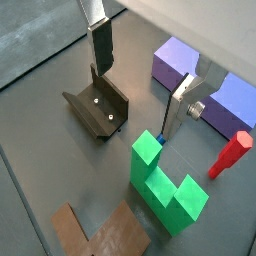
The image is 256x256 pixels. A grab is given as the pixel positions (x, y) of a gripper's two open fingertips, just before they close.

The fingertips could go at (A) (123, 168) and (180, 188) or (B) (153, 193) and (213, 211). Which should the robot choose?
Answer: B

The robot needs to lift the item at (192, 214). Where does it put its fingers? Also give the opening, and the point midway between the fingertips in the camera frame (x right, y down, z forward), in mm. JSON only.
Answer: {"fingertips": [[132, 189], [167, 146]], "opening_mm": 76, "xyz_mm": [38, 43, 231]}

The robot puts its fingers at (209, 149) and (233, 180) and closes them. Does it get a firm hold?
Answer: No

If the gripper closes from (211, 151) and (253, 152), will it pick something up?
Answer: Yes

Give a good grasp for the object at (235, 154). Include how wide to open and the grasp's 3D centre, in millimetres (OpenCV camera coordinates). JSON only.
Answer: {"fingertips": [[220, 138], [245, 167]], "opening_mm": 44, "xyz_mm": [167, 29, 240]}

